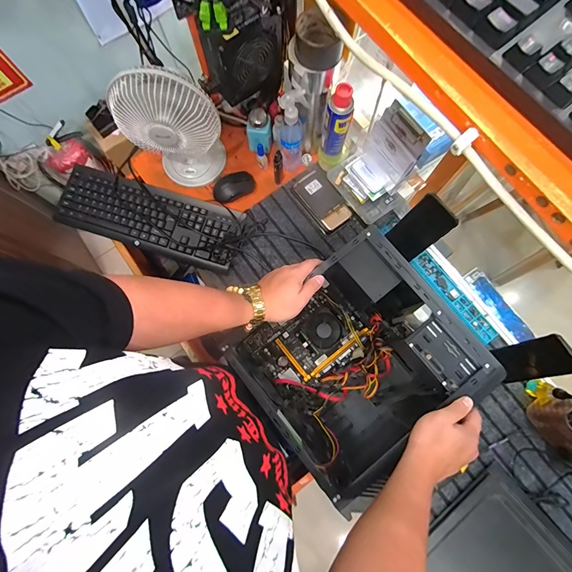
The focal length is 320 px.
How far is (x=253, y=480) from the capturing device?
360 millimetres

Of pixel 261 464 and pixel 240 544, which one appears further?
pixel 261 464

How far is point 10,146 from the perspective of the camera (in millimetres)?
1177

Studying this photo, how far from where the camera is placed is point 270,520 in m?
0.334

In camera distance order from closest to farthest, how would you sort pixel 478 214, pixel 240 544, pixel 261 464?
pixel 240 544 → pixel 261 464 → pixel 478 214

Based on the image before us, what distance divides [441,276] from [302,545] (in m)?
0.901

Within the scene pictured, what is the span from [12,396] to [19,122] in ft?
4.522

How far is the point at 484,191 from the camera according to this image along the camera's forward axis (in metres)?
1.511

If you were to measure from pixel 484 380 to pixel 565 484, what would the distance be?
13.30 inches

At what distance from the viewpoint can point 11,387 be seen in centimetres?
20.7

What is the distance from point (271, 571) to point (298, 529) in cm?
91.2

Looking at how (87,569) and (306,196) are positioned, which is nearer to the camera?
(87,569)

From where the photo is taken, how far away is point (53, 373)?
0.238 m

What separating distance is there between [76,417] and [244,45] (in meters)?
0.683

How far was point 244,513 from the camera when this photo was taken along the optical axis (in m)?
0.311

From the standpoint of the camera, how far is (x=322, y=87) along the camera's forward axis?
614mm

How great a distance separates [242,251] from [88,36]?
967mm

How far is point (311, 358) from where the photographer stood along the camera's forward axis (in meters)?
0.683

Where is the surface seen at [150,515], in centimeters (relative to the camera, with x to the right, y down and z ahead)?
(-9.6, 16.3, 22.9)

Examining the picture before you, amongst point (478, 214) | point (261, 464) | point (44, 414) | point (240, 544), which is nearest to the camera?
point (44, 414)

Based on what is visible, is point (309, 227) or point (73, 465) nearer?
point (73, 465)

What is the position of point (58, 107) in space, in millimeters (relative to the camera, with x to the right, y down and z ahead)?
(-837, -655, 1192)

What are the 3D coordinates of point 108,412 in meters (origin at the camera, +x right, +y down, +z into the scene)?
(-0.131, 0.093, 0.238)
